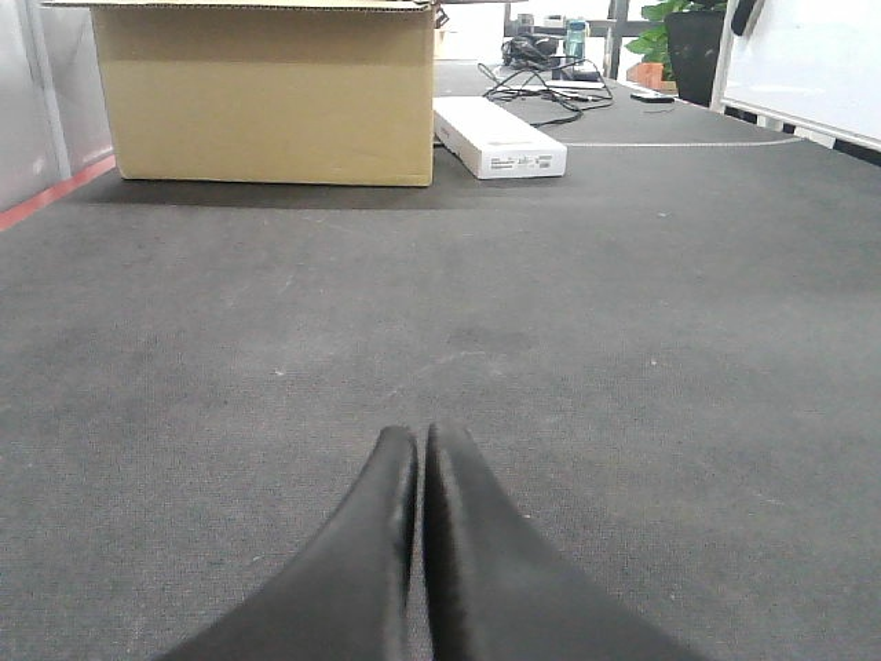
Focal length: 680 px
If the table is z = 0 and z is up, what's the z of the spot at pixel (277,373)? ~0 centimeters
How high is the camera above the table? ~25 centimeters
